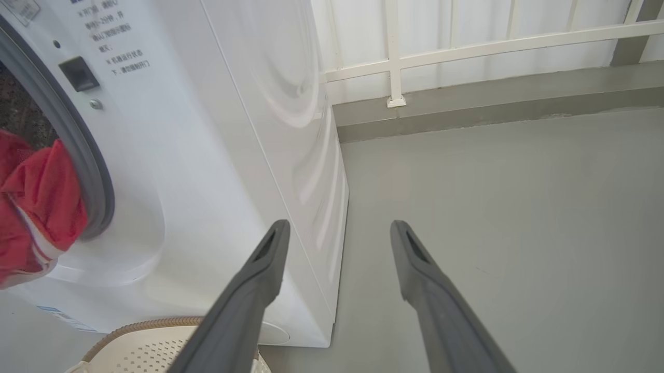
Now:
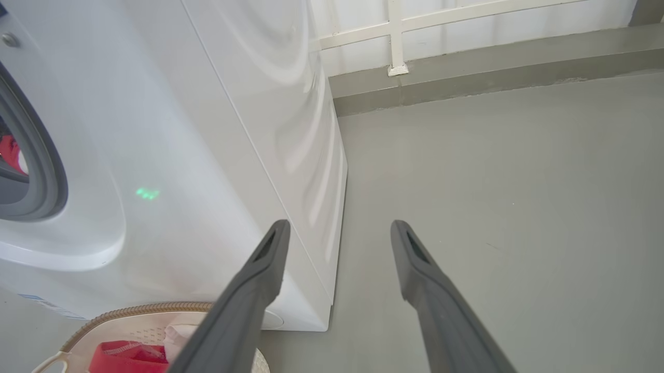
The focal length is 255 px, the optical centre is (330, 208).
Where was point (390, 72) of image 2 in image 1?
[389, 104]
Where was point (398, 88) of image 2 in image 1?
[396, 119]
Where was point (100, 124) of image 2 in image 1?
[162, 170]
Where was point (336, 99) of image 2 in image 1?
[339, 127]
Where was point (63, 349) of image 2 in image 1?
[85, 359]
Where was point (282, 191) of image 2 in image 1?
[296, 220]
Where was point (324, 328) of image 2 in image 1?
[327, 345]
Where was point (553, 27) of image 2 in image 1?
[540, 65]
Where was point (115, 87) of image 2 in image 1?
[181, 146]
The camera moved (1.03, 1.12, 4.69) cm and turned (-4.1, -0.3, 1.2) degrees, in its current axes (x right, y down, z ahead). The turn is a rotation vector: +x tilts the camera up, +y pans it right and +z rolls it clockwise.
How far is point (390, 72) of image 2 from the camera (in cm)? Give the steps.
Match in image 1: (389, 104)
Lens distortion: small
With the camera's turn undone = (389, 104) rotated by (4.1, 0.3, -1.2) degrees = (390, 81)
Shift in y = 81 - 72 = 9 px, too small to triangulate
Depth by eye ≈ 98.4 cm
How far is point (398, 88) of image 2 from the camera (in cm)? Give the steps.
Match in image 1: (396, 119)
Lens distortion: small
With the camera's turn undone = (396, 119) rotated by (4.1, 0.3, -1.2) degrees = (397, 96)
Shift in y = 96 - 88 = 8 px, too small to triangulate
Depth by eye ≈ 91.2 cm
